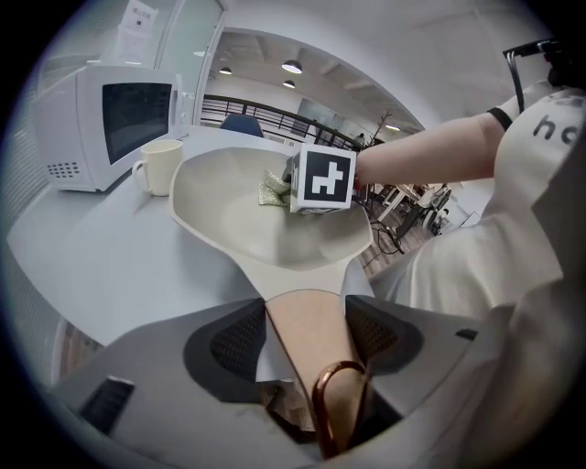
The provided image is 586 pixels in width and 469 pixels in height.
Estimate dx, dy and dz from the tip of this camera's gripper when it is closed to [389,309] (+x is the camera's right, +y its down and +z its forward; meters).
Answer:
(0.038, -0.011, -0.050)

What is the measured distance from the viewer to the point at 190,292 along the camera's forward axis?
12.0 centimetres

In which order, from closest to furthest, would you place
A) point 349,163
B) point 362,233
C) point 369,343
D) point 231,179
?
point 369,343
point 349,163
point 362,233
point 231,179

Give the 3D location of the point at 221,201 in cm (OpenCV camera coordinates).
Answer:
(-15.0, -5.1, 23.0)

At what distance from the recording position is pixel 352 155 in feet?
0.44

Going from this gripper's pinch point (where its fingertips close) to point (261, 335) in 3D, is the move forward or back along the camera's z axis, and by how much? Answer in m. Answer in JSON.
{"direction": "back", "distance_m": 0.033}

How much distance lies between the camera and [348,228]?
0.22 meters

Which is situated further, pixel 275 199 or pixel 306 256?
pixel 275 199

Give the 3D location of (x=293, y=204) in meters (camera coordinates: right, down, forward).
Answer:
(-0.012, -0.032, 0.176)

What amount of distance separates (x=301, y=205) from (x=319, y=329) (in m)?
0.12

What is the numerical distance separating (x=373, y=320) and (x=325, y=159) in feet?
0.47

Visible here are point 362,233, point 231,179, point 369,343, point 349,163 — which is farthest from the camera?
point 231,179

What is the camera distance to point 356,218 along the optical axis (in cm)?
21.2

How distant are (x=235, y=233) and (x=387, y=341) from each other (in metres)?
0.23

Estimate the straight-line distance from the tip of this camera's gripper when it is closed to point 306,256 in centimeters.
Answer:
12.1

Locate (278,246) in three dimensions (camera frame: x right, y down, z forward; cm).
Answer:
(-4.0, 3.0, 23.1)

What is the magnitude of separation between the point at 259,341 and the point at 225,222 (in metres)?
0.20

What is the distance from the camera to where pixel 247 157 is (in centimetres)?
25.9

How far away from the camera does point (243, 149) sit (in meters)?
0.24

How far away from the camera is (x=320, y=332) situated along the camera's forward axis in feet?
0.25

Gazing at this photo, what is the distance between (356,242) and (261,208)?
196mm

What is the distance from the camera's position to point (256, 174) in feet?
0.95

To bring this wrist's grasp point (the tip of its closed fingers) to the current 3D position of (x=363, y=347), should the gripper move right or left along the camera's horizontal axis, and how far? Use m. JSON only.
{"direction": "right", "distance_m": 0.030}

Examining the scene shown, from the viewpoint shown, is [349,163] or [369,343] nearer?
[369,343]

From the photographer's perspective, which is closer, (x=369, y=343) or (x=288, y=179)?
(x=369, y=343)

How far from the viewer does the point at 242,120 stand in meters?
1.02

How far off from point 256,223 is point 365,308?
0.732ft
